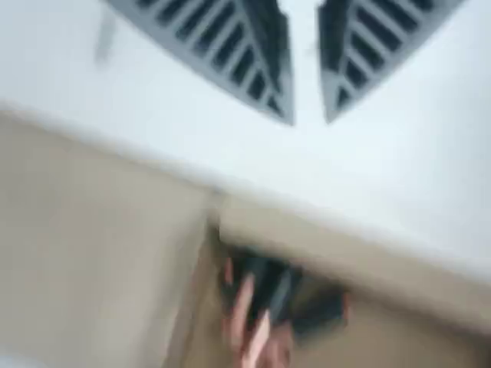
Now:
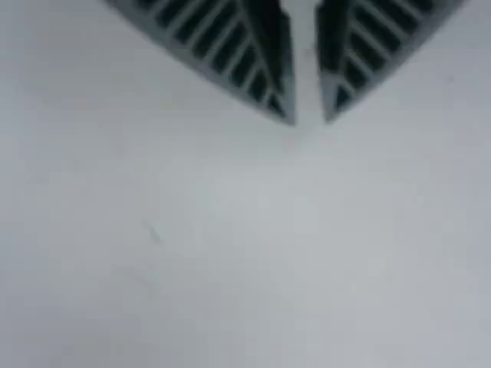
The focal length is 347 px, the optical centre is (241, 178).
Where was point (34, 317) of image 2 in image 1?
out of view
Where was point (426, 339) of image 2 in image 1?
out of view
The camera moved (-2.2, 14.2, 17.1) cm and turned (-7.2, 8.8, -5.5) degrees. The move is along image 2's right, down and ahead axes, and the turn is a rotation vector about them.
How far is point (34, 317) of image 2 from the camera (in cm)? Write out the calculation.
Match in image 1: out of view, so can't triangulate
Depth ≈ 14.2 cm
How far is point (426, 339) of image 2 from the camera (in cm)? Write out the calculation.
Match in image 1: out of view, so can't triangulate
Depth ≈ 15.2 cm
